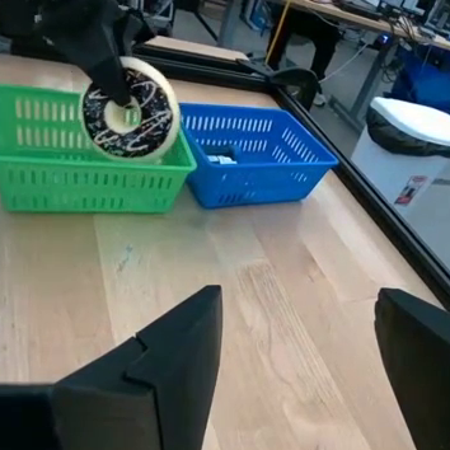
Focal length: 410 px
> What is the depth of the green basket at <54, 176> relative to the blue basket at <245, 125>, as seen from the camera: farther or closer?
closer
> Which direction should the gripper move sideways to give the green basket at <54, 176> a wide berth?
right
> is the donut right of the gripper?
no
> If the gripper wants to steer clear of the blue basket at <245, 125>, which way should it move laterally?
right
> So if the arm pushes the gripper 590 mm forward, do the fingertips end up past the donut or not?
yes
